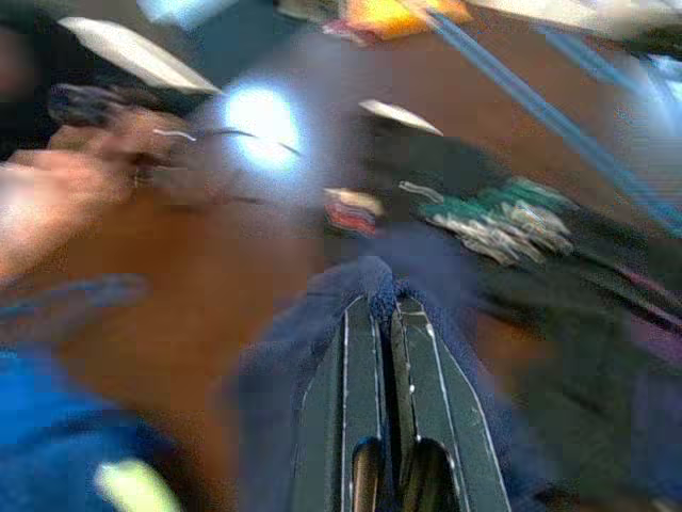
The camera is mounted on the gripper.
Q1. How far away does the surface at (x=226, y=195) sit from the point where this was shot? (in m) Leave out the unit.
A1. 0.496

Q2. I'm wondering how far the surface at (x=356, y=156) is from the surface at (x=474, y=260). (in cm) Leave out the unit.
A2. 19.8

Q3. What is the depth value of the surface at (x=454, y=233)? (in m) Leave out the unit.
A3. 0.404

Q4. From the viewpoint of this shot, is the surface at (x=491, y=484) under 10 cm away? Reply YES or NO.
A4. YES

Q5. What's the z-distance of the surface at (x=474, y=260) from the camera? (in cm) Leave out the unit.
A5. 37.7

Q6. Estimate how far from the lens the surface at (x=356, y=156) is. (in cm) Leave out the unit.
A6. 50.2

